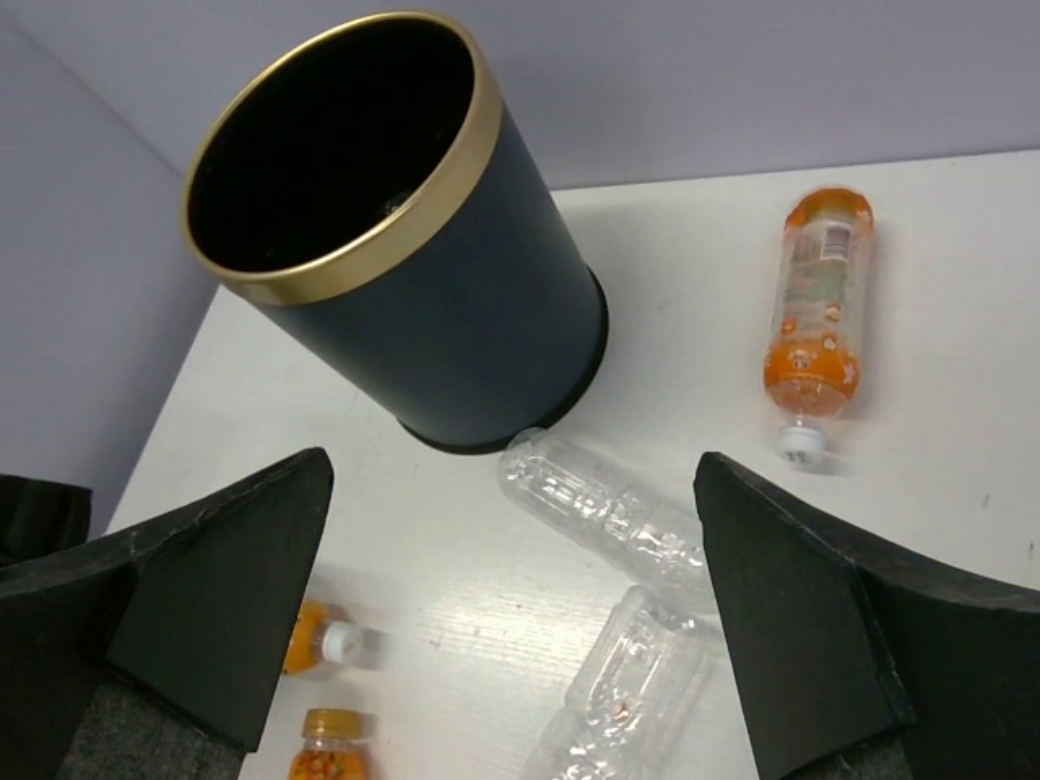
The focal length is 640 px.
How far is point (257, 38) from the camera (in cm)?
58.4
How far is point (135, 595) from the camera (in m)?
0.08
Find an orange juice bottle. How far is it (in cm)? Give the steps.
Pixel: (814, 369)
Opposite edges: (775, 321), (862, 329)
Size in the image = sqrt((862 - 775)^2 + (329 - 321)^2) = 87 px
True size: about 5.9 cm
Depth = focal length * true size / size in the image = 640 * 5.9 / 87 = 43.4 cm
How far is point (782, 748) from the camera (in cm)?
9.8
